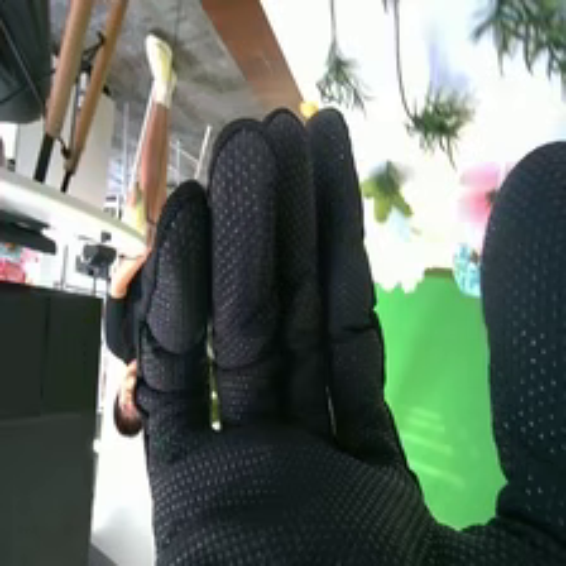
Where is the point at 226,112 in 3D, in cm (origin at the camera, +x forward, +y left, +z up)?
(208.7, 43.7, 69.5)

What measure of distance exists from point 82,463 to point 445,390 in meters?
1.23

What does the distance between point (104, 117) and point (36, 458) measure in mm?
1752

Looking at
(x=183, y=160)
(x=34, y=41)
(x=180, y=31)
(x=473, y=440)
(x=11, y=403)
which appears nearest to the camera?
(x=11, y=403)

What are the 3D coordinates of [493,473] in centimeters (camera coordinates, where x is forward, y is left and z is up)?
(109.1, -80.3, -41.8)

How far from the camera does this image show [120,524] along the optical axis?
3041mm

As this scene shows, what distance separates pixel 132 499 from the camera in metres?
3.01

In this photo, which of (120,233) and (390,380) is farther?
(390,380)

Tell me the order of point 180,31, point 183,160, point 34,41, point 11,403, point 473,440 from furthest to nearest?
point 183,160, point 180,31, point 473,440, point 34,41, point 11,403

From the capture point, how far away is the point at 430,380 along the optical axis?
3.879 ft

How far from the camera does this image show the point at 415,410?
119.3 cm

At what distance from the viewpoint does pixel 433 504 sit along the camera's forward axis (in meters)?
1.15

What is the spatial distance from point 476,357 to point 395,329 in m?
0.31

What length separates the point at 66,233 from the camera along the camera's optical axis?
66.2 cm

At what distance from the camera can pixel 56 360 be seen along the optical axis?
2.020ft

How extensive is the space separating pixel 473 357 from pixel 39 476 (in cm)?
137.5

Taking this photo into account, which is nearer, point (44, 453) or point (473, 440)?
point (44, 453)

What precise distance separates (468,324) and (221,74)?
1556 mm

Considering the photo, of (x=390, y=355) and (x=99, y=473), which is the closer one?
(x=390, y=355)

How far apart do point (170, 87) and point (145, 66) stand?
0.28 m

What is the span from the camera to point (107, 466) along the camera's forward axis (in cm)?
316.4

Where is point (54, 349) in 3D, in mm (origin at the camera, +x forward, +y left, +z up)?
(615, 503, -84)

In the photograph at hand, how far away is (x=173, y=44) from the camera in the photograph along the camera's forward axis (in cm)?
165.2
